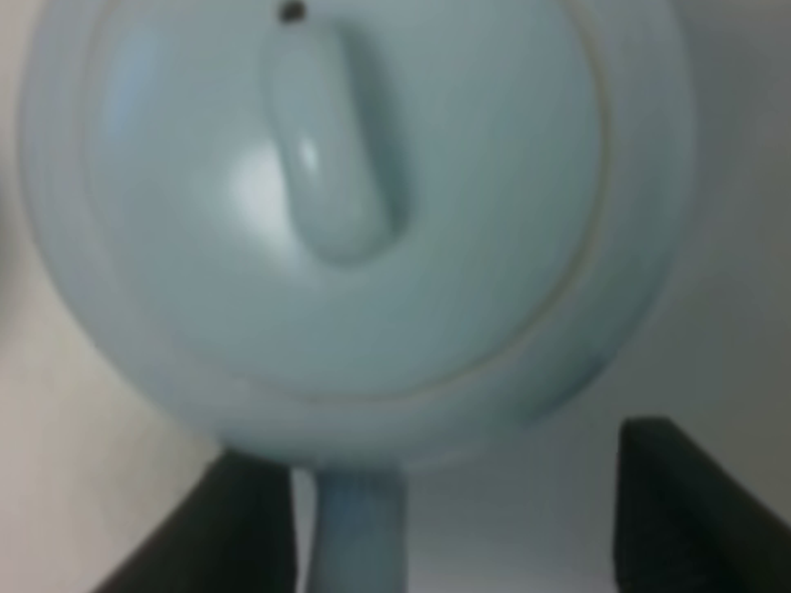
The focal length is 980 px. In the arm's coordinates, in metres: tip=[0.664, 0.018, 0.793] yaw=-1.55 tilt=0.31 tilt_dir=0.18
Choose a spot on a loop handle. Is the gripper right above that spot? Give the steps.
Loop handle: pixel (357, 544)
Spot straight below the gripper: (447, 392)
Error right in the image ≈ -0.008 m
Error up in the image ≈ -0.002 m
Image right, in the arm's axes = (cos(yaw), sin(yaw)) = (cos(-1.55), sin(-1.55)) = (0.021, -1.000)
Image up, in the arm's axes = (-sin(yaw), cos(yaw)) = (1.000, 0.021)
Move = error right · image right + error up · image up = -0.008 · (0.021, -1.000) + (-0.002) · (1.000, 0.021) = (-0.002, 0.008) m
Target = tip + move = (0.664, 0.018) + (-0.002, 0.008) = (0.662, 0.026) m
Length of the move = √((-0.002)² + 0.008²) = 0.008 m
Lined up (within 0.02 m)? 0.008 < 0.02, so yes
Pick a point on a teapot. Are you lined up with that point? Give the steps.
Teapot: pixel (360, 138)
Spot straight below the gripper: (447, 392)
Error right in the image ≈ -0.006 m
Error up in the image ≈ 0.041 m
Image right, in the arm's axes = (cos(yaw), sin(yaw)) = (cos(-1.55), sin(-1.55)) = (0.021, -1.000)
Image up, in the arm's axes = (-sin(yaw), cos(yaw)) = (1.000, 0.021)
Move = error right · image right + error up · image up = -0.006 · (0.021, -1.000) + 0.041 · (1.000, 0.021) = (0.041, 0.007) m
Target = tip + move = (0.664, 0.018) + (0.041, 0.007) = (0.705, 0.025) m
Length of the move = √(0.041² + 0.007²) = 0.042 m
Lined up (within 0.02 m)? 0.042 ≥ 0.02, so no
